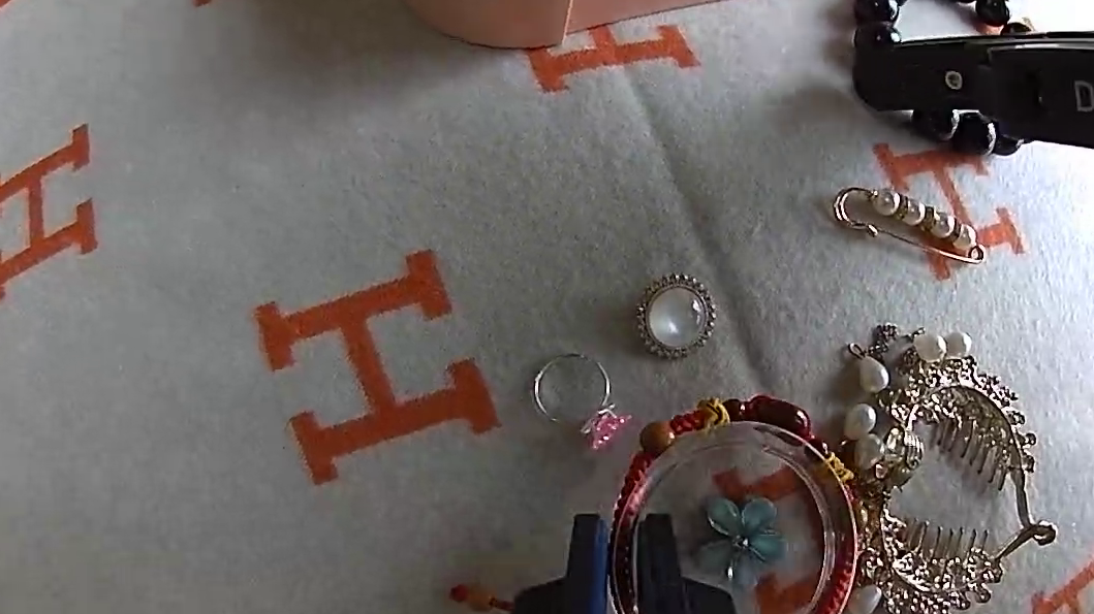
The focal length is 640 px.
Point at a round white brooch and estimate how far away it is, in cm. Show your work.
Position in the image: (676, 314)
Edge pixels: (638, 334), (711, 297)
Apparent size = √((711 - 638)² + (334 - 297)²) = 82 px
Real size ≈ 2.0 cm
Distance from the camera = focal length × real size / apparent size = 640 × 2.0 / 82 = 15.6 cm
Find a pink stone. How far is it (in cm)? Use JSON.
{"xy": [577, 392], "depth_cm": 14.4}
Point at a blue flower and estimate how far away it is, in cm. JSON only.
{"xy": [738, 540], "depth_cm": 13.7}
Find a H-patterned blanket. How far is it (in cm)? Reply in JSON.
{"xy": [200, 293], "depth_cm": 13.1}
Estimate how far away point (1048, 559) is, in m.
0.163
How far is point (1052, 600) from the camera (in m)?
0.162
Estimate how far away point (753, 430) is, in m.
0.136
